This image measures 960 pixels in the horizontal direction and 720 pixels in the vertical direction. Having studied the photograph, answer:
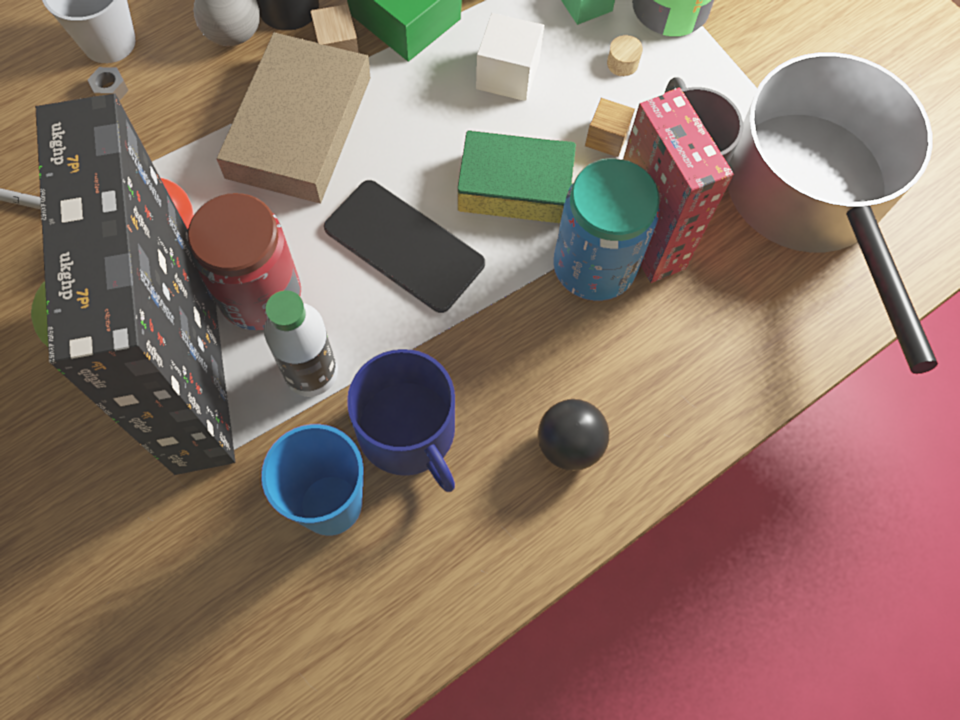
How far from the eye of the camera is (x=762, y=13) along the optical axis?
3.436 ft

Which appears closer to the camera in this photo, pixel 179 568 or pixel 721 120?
pixel 179 568

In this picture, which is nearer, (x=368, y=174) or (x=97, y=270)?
(x=97, y=270)

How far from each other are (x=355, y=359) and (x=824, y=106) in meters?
0.55

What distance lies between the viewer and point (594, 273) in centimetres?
85.4

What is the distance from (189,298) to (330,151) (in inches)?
9.25

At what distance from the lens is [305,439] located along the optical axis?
2.484 ft

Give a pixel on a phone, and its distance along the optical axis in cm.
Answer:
[405, 245], 91.9 cm

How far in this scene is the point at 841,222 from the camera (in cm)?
87.8

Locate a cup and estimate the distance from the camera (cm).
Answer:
(315, 478), 83.1 cm

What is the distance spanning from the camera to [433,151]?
0.97 metres

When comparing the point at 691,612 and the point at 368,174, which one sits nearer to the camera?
the point at 368,174

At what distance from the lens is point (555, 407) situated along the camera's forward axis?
2.686ft

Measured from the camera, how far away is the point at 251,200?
0.80 metres

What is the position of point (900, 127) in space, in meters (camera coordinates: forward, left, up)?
(0.923, -0.414, 0.229)

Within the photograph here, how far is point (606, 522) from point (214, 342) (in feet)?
1.27

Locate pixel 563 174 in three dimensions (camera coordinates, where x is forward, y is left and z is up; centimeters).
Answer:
(91.5, -8.1, 18.1)

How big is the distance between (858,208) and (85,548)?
2.454ft

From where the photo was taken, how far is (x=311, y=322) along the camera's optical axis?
768mm
